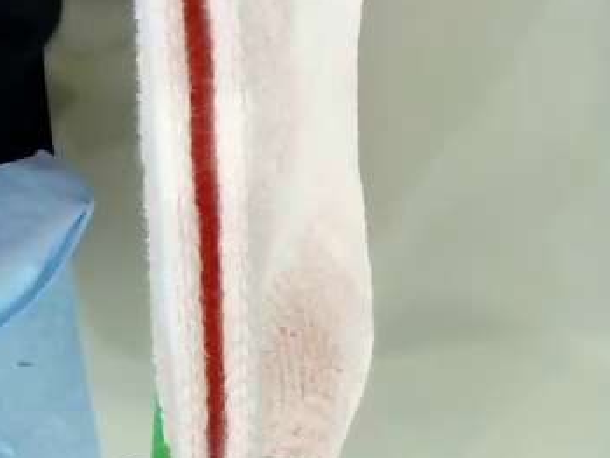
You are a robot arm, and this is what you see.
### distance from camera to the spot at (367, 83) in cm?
46.9 centimetres

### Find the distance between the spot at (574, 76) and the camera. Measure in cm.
45.0 centimetres

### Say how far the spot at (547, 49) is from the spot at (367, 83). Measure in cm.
14.3 centimetres

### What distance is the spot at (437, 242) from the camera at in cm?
48.8 centimetres

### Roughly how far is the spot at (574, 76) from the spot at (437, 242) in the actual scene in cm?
16.9 centimetres

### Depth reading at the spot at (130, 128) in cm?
49.6 centimetres

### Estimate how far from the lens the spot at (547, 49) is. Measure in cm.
44.8 centimetres

